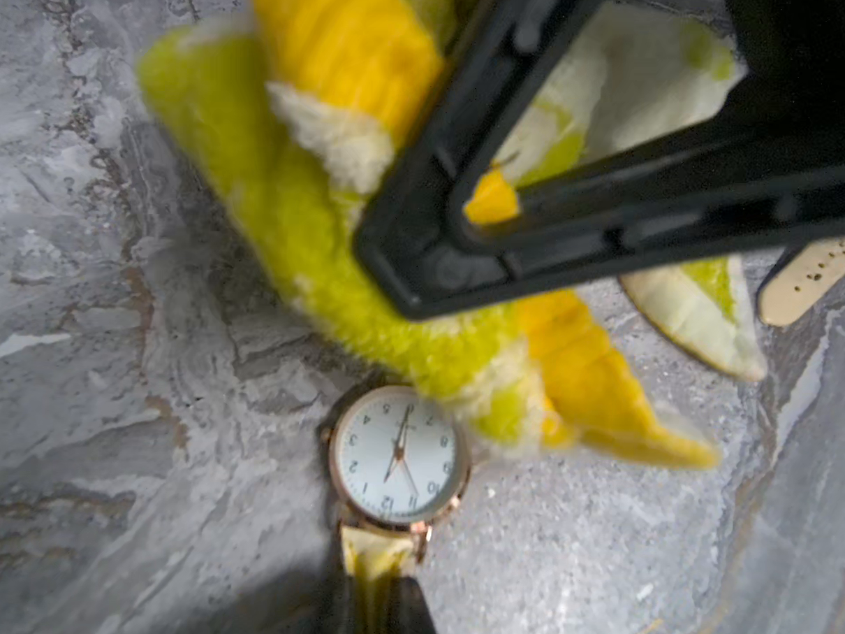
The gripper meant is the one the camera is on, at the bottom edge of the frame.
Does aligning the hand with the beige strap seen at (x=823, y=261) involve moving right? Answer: yes
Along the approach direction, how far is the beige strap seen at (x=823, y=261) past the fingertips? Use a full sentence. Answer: For the fingertips to be even with the beige strap seen at (x=823, y=261), the arm must advance 8.6 centimetres.
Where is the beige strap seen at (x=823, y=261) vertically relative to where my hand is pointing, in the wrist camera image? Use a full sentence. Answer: Relative to where the jaws point in the wrist view, the beige strap seen at (x=823, y=261) is 4.0 centimetres up.
